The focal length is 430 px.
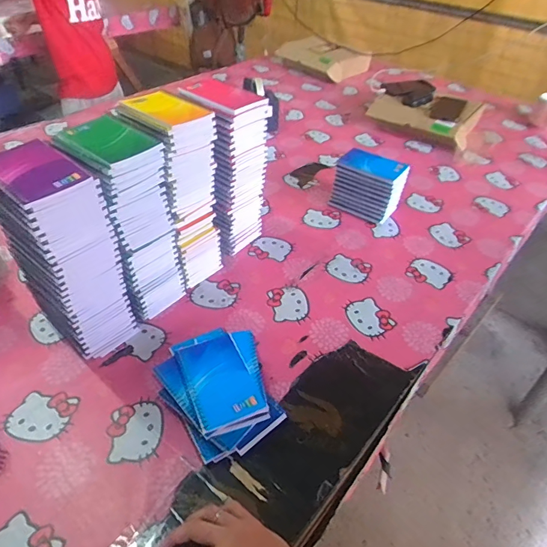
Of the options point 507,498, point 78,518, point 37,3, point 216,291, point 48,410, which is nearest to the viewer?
point 78,518

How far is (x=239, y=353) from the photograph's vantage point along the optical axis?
0.609 metres

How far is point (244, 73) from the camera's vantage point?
173.4 cm

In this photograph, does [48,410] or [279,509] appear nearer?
[279,509]

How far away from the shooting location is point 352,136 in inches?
52.73

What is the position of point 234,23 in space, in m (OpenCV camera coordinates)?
(-0.202, -1.305, 2.258)

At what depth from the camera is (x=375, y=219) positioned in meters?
0.980

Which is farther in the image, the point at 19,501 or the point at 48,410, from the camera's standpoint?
the point at 48,410

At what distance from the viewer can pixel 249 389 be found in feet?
1.861

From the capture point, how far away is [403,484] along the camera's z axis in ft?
4.681

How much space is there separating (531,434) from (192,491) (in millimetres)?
1701

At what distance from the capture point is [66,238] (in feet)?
1.699

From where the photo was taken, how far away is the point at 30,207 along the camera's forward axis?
0.464m

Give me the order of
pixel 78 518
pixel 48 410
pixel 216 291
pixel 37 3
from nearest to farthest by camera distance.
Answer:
pixel 78 518 < pixel 48 410 < pixel 216 291 < pixel 37 3

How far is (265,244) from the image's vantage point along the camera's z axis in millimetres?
891

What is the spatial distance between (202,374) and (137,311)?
0.590 feet

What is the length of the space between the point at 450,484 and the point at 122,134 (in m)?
1.540

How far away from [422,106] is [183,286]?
1041 mm

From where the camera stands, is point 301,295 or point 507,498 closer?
point 301,295

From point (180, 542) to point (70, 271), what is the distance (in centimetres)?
34.0

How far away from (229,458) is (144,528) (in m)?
0.122

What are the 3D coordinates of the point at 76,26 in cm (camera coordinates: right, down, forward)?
(-83.9, -105.1, 184.1)

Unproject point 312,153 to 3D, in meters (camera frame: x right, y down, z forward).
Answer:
(0.111, -0.344, 1.242)
